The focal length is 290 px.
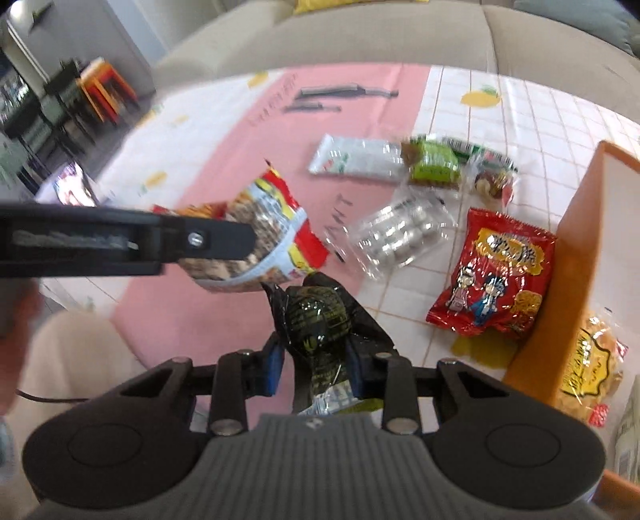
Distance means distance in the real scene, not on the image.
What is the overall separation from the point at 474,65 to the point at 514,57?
0.116m

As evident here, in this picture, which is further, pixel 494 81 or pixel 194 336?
pixel 494 81

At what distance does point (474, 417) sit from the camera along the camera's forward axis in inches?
2.19

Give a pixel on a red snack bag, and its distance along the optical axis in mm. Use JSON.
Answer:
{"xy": [493, 280], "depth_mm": 202}

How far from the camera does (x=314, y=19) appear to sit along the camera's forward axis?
0.656 m

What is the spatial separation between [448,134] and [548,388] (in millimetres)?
317

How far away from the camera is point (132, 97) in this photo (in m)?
1.918

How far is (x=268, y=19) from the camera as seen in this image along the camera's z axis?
801mm

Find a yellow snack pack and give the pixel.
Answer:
[591, 371]

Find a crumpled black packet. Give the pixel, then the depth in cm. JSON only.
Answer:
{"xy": [317, 315], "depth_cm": 12.6}

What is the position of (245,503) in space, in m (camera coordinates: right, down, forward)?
(-0.011, 0.037, 0.036)

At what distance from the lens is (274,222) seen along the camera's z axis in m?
0.148

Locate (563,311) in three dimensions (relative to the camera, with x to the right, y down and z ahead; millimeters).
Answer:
(137, 23, 122)

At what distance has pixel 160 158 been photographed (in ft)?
1.609

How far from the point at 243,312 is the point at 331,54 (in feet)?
1.804

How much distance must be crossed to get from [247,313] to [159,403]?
0.223 m

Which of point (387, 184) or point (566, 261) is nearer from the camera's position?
point (566, 261)

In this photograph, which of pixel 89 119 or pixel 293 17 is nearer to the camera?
pixel 293 17

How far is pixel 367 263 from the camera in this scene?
0.268 m

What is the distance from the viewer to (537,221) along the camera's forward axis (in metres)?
0.234

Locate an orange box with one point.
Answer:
[576,249]
